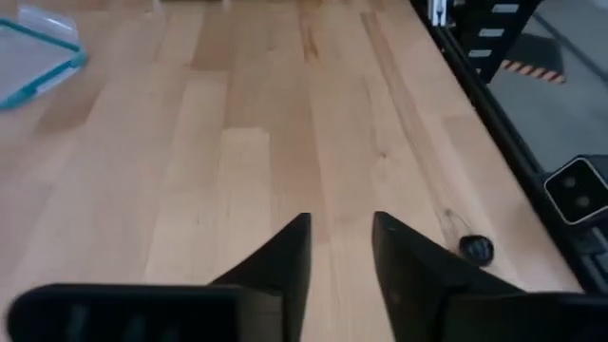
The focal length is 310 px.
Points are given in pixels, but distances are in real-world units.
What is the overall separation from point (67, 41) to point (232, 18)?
209 millimetres

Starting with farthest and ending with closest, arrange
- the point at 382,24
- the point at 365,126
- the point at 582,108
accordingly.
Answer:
the point at 582,108 → the point at 382,24 → the point at 365,126

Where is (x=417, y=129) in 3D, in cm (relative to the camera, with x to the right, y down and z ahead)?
(11.9, -4.8, 33.1)

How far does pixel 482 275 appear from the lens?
64 millimetres

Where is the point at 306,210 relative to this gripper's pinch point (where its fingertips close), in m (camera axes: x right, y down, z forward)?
(-0.011, 0.012, 0.157)

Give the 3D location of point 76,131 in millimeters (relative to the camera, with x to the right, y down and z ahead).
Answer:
(-232, -43, 306)

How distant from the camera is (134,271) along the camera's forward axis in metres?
0.23

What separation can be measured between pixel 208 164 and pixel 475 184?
0.833 ft

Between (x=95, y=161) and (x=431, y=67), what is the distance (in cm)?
39.9

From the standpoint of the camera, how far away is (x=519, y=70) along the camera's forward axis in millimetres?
1798

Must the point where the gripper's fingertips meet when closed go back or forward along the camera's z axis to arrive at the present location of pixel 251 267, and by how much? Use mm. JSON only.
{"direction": "back", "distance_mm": 43}

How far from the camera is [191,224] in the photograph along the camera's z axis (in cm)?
25.3

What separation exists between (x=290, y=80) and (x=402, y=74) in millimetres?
142

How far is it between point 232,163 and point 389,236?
228mm

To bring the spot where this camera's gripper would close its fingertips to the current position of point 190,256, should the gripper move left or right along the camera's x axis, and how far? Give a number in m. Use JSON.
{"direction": "left", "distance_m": 0.100}

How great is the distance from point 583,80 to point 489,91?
2039mm

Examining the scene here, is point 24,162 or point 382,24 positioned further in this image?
point 382,24

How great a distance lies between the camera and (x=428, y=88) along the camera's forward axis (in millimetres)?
373

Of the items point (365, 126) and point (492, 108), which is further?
point (492, 108)

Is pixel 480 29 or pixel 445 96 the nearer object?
pixel 445 96

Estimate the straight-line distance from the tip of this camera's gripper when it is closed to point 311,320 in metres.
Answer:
0.13

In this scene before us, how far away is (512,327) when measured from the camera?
0.04 metres

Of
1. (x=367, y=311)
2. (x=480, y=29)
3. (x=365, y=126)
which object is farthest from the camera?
(x=480, y=29)

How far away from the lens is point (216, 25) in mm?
435

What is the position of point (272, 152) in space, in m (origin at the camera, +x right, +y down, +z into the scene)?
(-0.034, -0.021, 0.302)

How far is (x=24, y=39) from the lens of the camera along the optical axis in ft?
1.25

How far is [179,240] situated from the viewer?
24.4cm
